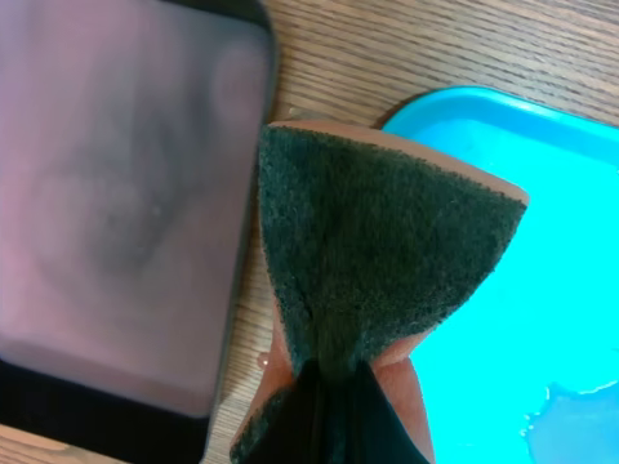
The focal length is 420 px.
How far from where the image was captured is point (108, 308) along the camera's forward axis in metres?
0.28

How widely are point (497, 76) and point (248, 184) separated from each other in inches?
5.66

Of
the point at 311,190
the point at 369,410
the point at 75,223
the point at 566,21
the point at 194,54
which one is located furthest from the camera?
the point at 75,223

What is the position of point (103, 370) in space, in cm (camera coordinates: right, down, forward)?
(-14.1, 9.6, 29.5)

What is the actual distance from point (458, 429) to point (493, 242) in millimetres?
213

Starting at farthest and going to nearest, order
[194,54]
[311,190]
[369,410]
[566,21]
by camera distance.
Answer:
[194,54] > [566,21] > [311,190] > [369,410]

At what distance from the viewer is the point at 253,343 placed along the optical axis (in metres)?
0.27

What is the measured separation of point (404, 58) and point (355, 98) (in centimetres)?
3.2

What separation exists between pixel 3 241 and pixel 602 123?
36.0 cm

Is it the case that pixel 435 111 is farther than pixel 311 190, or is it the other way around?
pixel 435 111

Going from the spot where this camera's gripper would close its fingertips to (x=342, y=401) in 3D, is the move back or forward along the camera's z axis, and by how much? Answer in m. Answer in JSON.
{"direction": "back", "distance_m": 0.017}

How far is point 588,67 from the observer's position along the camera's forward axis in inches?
7.70

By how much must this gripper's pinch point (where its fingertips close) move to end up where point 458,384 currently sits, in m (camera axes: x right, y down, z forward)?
(0.086, 0.059, 0.154)

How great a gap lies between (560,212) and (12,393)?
14.18 inches

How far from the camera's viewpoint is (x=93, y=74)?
0.24 meters

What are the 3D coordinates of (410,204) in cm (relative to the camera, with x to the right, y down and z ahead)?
(2.1, -0.6, 8.7)

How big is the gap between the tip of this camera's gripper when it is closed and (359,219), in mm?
38

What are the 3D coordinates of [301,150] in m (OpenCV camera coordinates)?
(-0.002, -0.017, 0.090)

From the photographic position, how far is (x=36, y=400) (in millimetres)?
288

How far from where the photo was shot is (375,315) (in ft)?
0.29

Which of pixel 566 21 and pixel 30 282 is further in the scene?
pixel 30 282

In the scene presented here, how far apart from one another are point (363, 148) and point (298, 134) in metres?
0.01

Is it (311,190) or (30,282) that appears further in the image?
(30,282)

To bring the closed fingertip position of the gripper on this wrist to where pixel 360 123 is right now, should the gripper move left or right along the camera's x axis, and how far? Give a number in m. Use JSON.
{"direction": "right", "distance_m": 0.023}

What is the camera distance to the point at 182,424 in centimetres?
29.2

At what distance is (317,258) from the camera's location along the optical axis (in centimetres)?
9.0

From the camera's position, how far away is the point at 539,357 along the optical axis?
0.23 meters
